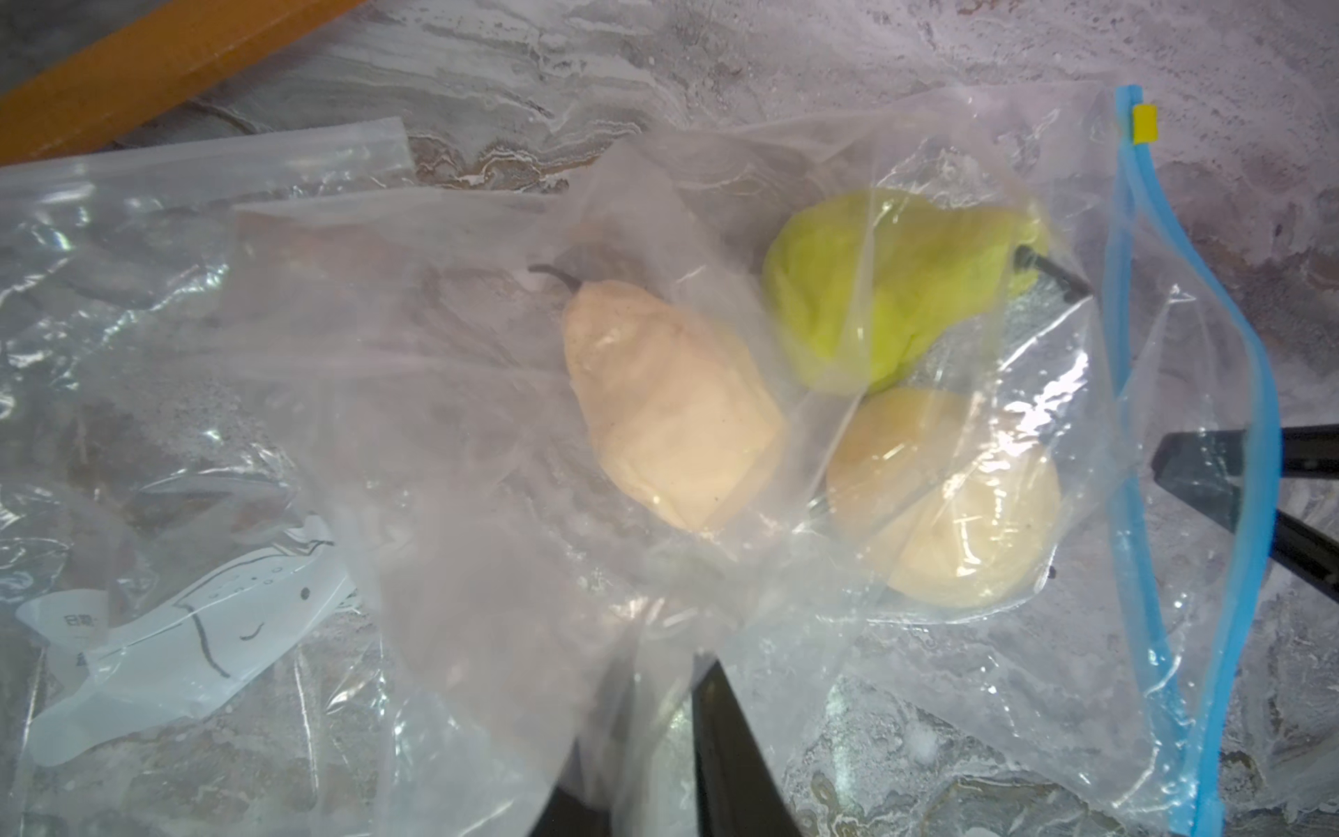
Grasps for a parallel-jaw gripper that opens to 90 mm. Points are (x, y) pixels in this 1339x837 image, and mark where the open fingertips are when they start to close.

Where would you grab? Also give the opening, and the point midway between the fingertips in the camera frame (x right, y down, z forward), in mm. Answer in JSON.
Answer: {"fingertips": [[189, 552], [304, 670]], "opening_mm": 64, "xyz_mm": [-174, 79, 196]}

